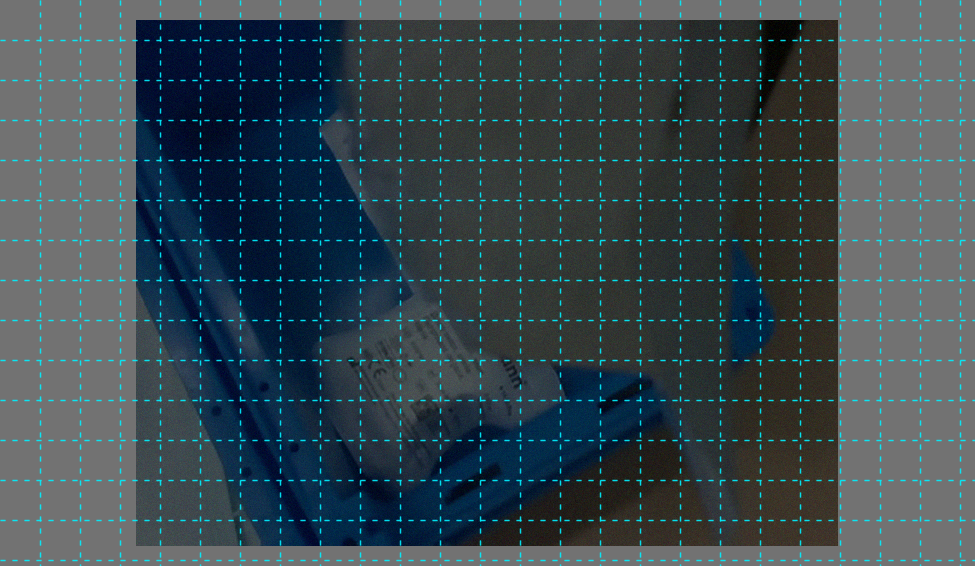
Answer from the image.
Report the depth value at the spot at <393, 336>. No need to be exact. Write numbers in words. Forty centimetres
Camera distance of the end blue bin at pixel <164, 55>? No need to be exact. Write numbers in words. Forty-two centimetres
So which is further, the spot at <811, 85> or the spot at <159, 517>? The spot at <811, 85>
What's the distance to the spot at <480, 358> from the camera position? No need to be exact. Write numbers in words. Thirty-nine centimetres
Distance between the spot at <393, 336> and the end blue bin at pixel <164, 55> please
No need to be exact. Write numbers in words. Fourteen centimetres
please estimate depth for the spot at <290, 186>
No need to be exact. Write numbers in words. Forty-six centimetres
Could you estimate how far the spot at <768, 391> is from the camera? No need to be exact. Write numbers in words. Forty-one centimetres
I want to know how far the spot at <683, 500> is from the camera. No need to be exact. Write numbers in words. Forty centimetres
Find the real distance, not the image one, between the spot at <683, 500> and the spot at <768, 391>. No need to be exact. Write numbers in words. Six centimetres
